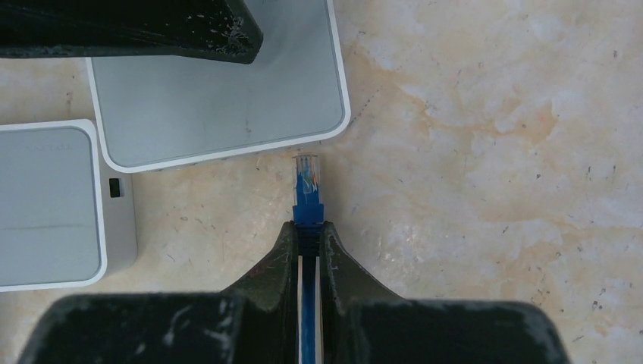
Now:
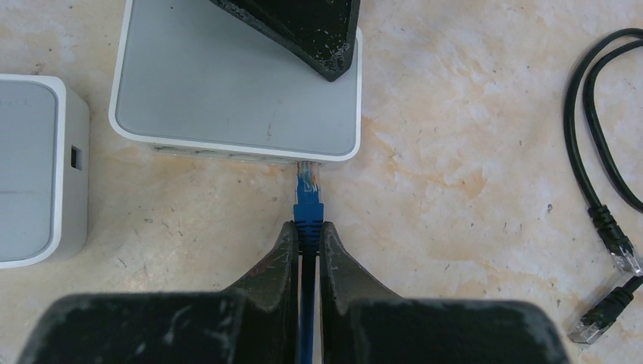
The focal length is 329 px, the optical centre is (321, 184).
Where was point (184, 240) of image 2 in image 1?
[218, 233]
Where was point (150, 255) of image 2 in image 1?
[192, 249]
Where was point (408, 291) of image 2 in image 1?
[455, 261]
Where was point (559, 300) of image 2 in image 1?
out of view
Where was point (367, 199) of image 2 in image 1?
[397, 165]
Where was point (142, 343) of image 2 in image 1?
on the gripper
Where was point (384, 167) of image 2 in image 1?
[414, 125]
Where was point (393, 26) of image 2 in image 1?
out of view
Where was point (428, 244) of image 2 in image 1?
[479, 206]
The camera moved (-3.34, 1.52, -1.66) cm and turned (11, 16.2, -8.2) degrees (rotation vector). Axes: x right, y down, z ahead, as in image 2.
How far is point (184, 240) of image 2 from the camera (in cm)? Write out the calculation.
Same point in image 1: (218, 233)
Lens distortion: small
Without the rotation = (218, 233) rotated by (-11, -16.2, 8.2) degrees = (81, 287)
Disparity in x = 81 - 184 = -103 px
Pixels from centre = 81 - 321 = -240 px
Depth = (focal length * move right - pixels from centre * move ahead) / disparity = (329 * (-3.34) - (-240) * (-1.66)) / (-103) = (-1098.86 - 398.4) / (-103) = -1497.26 / (-103) = 14.5 cm
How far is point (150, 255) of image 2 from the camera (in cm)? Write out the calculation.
Same point in image 1: (192, 249)
Lens distortion: small
Without the rotation = (192, 249) rotated by (-11, -16.2, 8.2) degrees = (39, 305)
Disparity in x = 39 - 150 = -111 px
Pixels from centre = 39 - 321 = -282 px
Depth = (focal length * move right - pixels from centre * move ahead) / disparity = (329 * (-3.34) - (-282) * (-1.66)) / (-111) = (-1098.86 - 468.12) / (-111) = -1566.98 / (-111) = 14.1 cm
